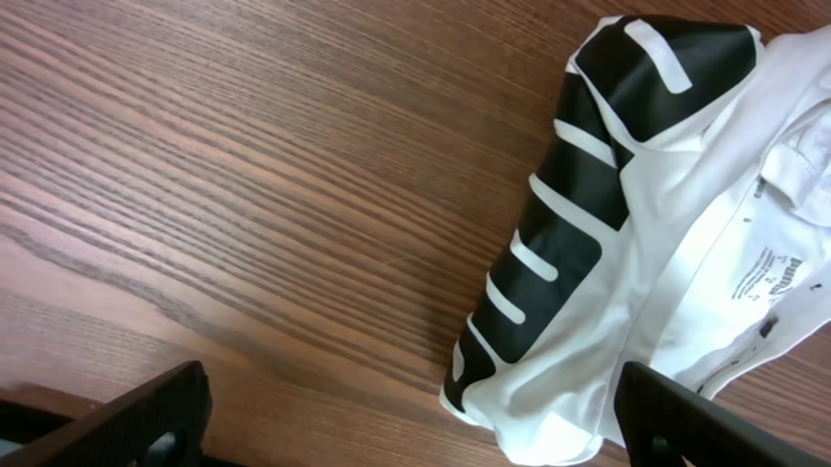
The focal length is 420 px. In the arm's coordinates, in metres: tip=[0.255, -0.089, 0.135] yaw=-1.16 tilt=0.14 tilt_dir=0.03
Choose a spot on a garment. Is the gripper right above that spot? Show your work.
Garment: at (644, 215)
Going straight down, the gripper lands at: (401, 209)
Error right in the picture ≈ 0.099 m
Error up in the picture ≈ 0.016 m
Picture right, in the arm's axes = (cos(yaw), sin(yaw)) = (cos(-1.16), sin(-1.16)) = (0.399, -0.917)
Picture up, in the arm's axes = (-sin(yaw), cos(yaw)) = (0.917, 0.399)
Move = error right · picture right + error up · picture up = 0.099 · (0.399, -0.917) + 0.016 · (0.917, 0.399) = (0.054, -0.084) m
Target = tip + move = (0.255, -0.089) + (0.054, -0.084) = (0.309, -0.173) m
Distance to move = √(0.054² + (-0.084)²) = 0.100 m
Lined up (within 0.02 m)? 0.100 ≥ 0.02, so no
